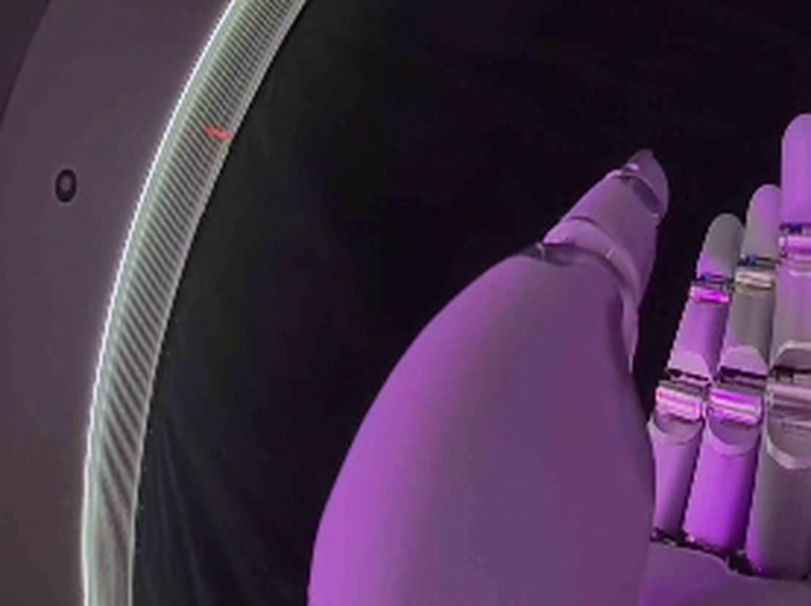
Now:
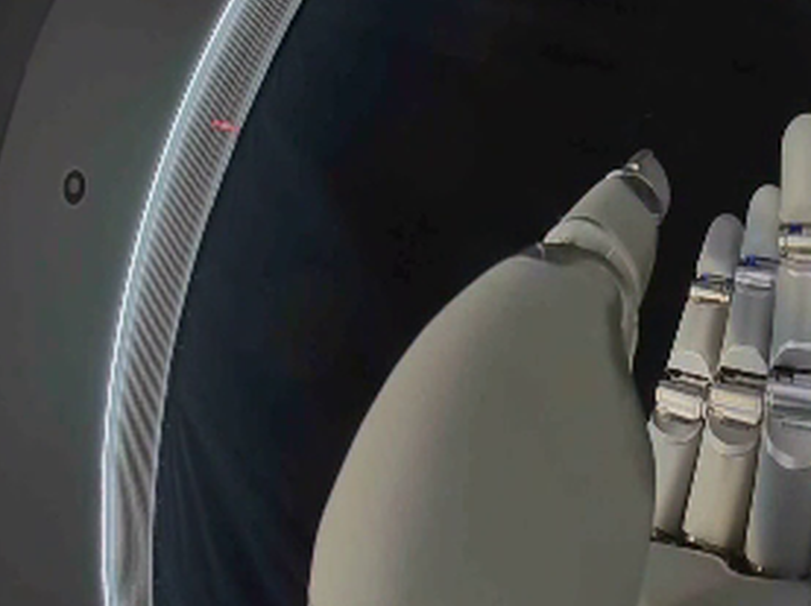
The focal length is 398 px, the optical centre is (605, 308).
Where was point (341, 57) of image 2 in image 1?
[336, 70]
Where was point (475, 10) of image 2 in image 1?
[470, 32]
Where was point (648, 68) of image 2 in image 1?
[639, 101]
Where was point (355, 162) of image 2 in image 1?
[347, 178]
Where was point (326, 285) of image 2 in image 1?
[314, 300]
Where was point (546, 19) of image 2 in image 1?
[539, 46]
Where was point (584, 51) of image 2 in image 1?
[576, 81]
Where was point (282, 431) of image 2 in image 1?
[266, 443]
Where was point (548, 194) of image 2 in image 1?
[536, 224]
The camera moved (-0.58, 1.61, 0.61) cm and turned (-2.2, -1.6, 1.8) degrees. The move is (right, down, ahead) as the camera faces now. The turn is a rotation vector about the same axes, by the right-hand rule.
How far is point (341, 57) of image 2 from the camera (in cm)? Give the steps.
Match in image 1: (336, 70)
Lens distortion: too large to triangulate
Depth ≈ 81.9 cm
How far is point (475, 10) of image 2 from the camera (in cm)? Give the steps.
Match in image 1: (470, 32)
Lens distortion: too large to triangulate
Depth ≈ 74.2 cm
